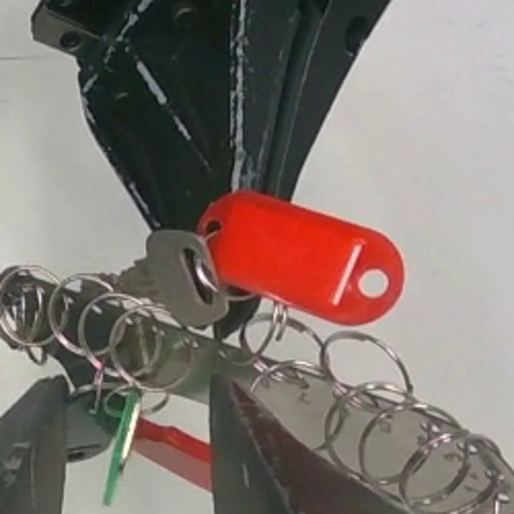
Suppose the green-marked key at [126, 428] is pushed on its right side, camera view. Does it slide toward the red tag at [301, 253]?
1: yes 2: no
2
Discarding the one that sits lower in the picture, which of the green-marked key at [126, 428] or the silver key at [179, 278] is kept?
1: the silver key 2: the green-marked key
1
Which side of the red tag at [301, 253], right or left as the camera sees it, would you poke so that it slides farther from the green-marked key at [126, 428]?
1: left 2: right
1
